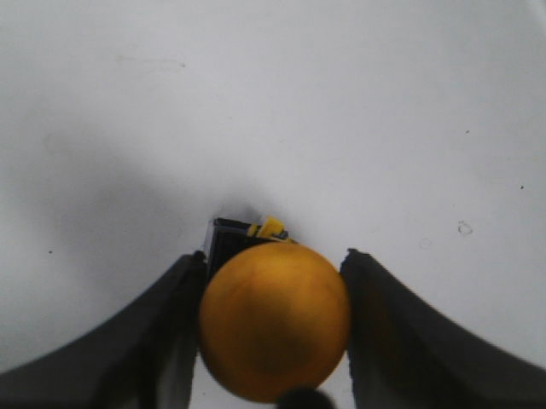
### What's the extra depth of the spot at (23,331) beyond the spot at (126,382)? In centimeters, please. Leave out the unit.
8.4

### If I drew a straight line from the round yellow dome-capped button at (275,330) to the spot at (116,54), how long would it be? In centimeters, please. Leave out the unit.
11.7

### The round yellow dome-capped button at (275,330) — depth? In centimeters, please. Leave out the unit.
10.0

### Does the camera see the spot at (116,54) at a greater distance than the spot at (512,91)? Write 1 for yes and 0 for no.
0

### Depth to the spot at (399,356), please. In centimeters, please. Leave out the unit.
8.3

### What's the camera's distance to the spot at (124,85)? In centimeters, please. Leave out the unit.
15.8

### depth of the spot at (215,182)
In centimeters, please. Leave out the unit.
16.9

